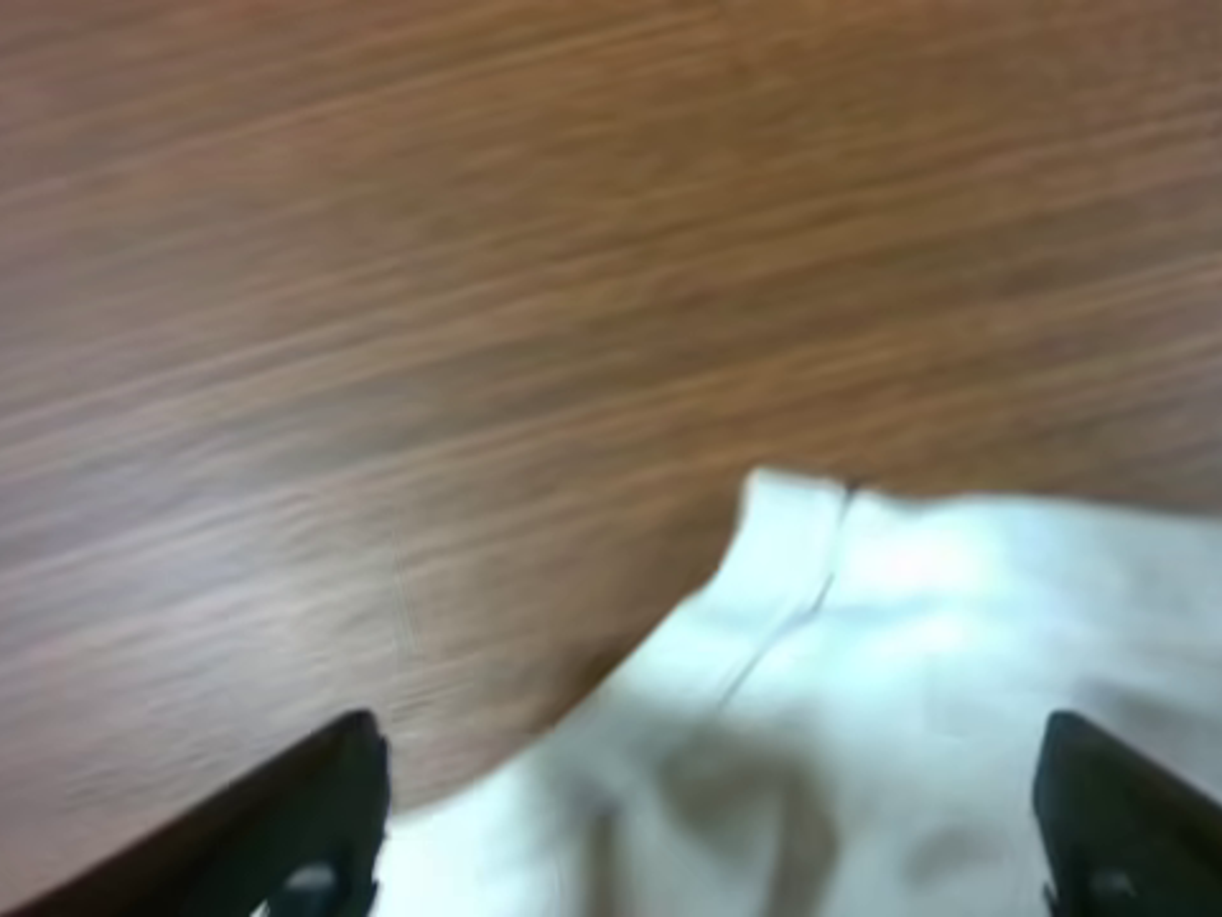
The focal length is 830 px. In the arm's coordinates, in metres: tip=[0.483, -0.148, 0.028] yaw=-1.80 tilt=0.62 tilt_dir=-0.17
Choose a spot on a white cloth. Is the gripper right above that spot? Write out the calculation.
White cloth: pixel (782, 773)
Where the gripper would land: (722, 712)
Error right in the image ≈ 0.009 m
Error up in the image ≈ -0.009 m
Image right, in the arm's axes = (cos(yaw), sin(yaw)) = (cos(-1.80), sin(-1.80)) = (-0.227, -0.974)
Image up, in the arm's axes = (-sin(yaw), cos(yaw)) = (0.974, -0.227)
Move = error right · image right + error up · image up = 0.009 · (-0.227, -0.974) + (-0.009) · (0.974, -0.227) = (-0.011, -0.007) m
Goal = tip + move = (0.483, -0.148) + (-0.011, -0.007) = (0.472, -0.155) m
Distance to move = √((-0.011)² + (-0.007)²) = 0.013 m
Lined up (within 0.02 m)? 0.013 < 0.02, so yes
